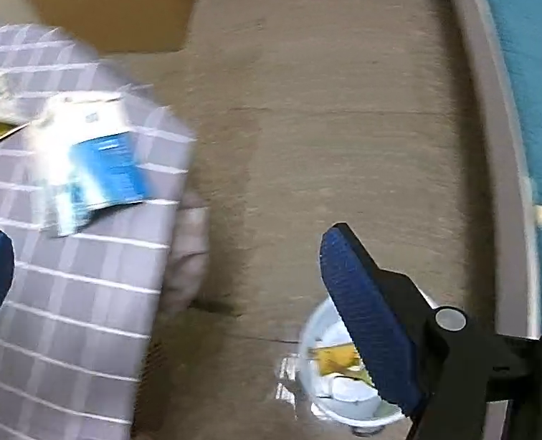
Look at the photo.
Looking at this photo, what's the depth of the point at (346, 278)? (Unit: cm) 11.1 centimeters
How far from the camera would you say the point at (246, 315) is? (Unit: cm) 97.8 centimeters
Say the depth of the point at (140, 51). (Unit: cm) 127.6 centimeters
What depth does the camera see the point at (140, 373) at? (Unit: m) 0.293 meters
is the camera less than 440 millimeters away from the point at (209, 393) No
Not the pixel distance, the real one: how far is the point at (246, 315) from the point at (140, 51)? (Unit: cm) 87.5 centimeters
